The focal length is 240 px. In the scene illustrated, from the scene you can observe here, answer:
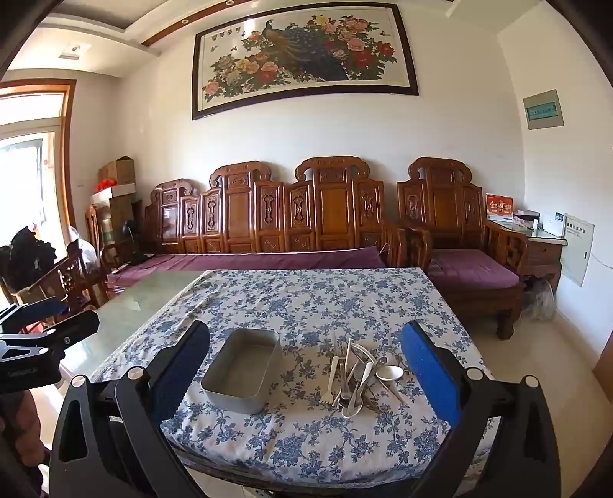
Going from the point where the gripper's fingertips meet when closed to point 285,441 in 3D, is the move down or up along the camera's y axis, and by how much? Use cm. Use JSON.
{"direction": "down", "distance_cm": 27.0}

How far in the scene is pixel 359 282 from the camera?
872 mm

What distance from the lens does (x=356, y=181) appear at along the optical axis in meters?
1.538

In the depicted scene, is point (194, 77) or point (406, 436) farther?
point (194, 77)

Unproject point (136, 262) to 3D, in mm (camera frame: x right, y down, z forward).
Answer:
(-1429, 37, 1636)

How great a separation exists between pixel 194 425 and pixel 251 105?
6.315 feet

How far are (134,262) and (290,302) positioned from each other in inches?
66.32

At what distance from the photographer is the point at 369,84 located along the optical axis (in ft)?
4.328

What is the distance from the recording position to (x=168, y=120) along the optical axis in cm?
163.0

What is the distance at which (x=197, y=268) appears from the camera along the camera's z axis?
4.797ft

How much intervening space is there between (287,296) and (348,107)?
1.413m

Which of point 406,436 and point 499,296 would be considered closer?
point 406,436

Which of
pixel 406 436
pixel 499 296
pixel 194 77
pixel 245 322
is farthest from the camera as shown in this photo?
pixel 194 77

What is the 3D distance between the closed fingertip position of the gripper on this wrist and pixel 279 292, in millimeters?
716

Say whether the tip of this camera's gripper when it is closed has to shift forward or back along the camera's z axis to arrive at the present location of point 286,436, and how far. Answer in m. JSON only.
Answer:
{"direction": "forward", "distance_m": 0.189}

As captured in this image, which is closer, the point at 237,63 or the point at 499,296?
the point at 499,296

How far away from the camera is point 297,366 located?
49.0 cm

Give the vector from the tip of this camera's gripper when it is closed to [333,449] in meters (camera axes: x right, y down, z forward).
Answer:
(0.044, 0.271, 0.158)

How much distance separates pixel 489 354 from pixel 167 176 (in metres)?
2.785

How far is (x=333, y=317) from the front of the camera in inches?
26.32

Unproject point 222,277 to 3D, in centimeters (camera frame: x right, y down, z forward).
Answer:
(-36.9, 8.3, 100.6)

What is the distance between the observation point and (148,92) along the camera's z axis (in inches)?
60.93

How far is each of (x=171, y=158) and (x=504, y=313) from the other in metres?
2.764

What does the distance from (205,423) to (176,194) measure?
1.944 meters

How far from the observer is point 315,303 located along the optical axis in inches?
29.41

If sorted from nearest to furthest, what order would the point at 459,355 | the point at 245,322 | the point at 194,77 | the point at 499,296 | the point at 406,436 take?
the point at 406,436 → the point at 459,355 → the point at 245,322 → the point at 499,296 → the point at 194,77

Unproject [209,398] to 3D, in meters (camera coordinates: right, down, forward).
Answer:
(-0.181, 0.267, 0.365)
